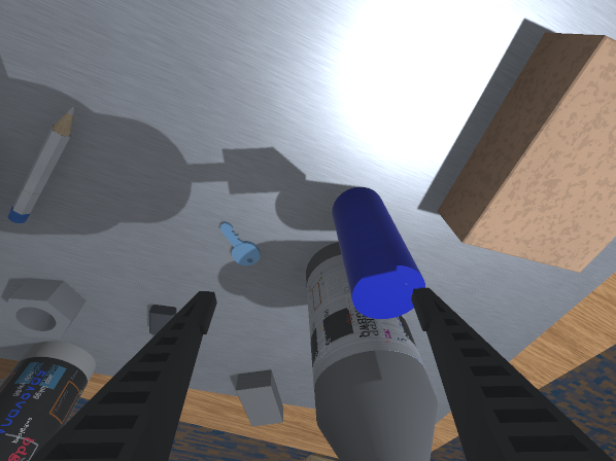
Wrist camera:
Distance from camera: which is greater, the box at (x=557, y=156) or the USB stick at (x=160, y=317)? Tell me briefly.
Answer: It would be the USB stick.
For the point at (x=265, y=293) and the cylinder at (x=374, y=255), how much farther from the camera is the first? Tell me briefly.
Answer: Around 0.105 m, I think.
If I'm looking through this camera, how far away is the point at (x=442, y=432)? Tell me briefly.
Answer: Roughly 0.405 m.
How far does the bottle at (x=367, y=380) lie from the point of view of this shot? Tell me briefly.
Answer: 0.141 m, roughly.
